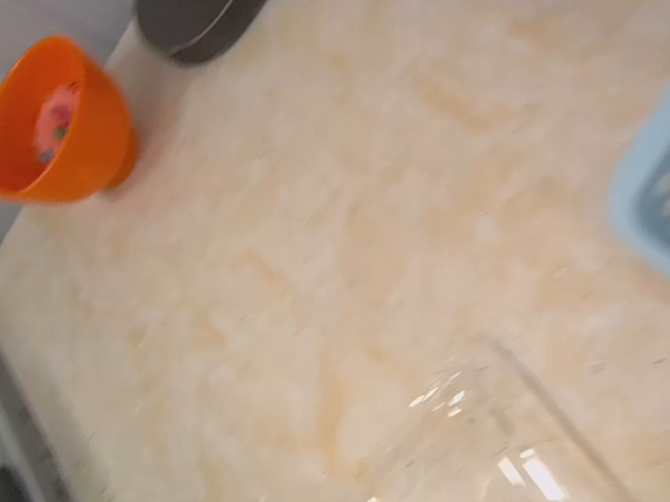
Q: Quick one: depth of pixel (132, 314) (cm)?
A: 42.3
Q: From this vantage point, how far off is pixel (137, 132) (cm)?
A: 46.8
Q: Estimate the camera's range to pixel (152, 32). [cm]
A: 44.7
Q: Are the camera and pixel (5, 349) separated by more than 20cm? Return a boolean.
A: True
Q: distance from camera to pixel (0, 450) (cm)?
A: 47.5
